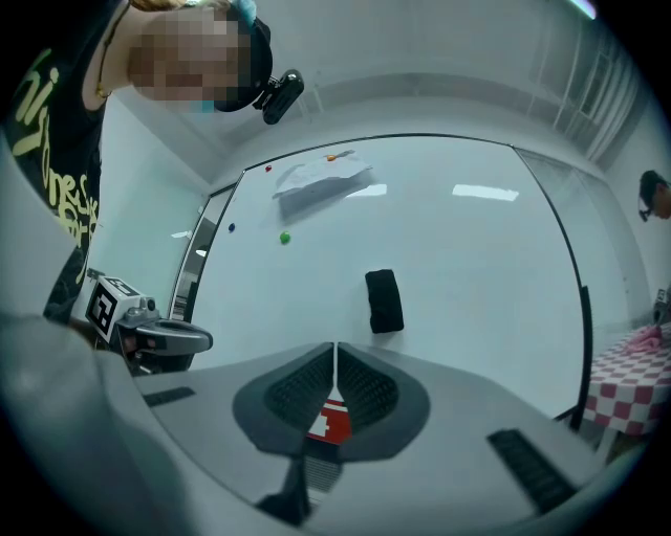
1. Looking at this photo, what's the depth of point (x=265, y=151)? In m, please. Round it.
approximately 1.50m
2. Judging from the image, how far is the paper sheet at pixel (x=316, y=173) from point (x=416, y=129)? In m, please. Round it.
approximately 1.29m
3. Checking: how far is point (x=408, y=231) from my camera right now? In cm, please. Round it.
approximately 33cm
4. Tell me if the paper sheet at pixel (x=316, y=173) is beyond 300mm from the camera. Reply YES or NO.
YES
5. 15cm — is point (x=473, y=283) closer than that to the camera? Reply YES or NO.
NO
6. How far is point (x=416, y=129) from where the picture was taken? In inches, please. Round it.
approximately 40in
